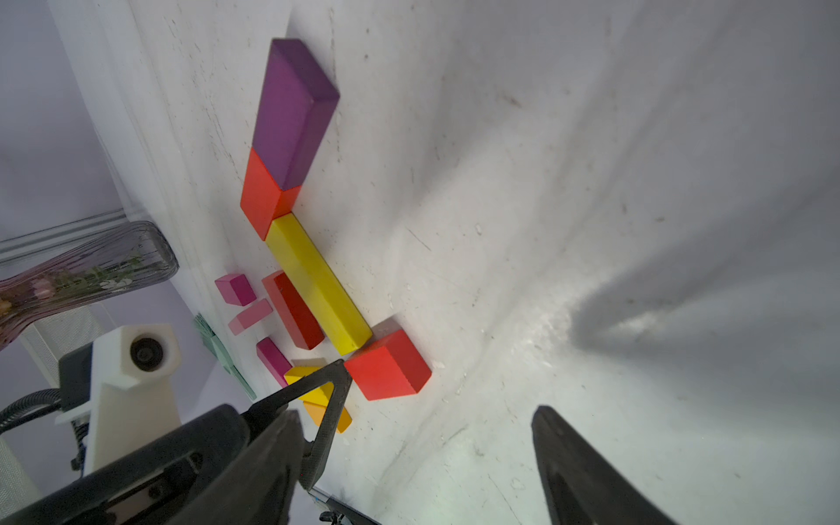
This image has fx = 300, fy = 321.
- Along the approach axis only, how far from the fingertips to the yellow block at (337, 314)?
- 82 mm
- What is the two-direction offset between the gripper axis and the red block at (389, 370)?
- 15 mm to the left and 37 mm down
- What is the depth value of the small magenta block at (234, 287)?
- 299 mm
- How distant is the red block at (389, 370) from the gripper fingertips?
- 69 mm
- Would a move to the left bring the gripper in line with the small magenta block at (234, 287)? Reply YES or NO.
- YES
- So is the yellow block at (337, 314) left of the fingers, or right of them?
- left
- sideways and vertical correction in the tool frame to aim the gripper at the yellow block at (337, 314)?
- 48 mm to the left and 21 mm down
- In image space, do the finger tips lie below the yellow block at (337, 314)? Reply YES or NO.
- YES
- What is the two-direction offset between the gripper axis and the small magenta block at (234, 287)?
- 184 mm to the left and 71 mm down
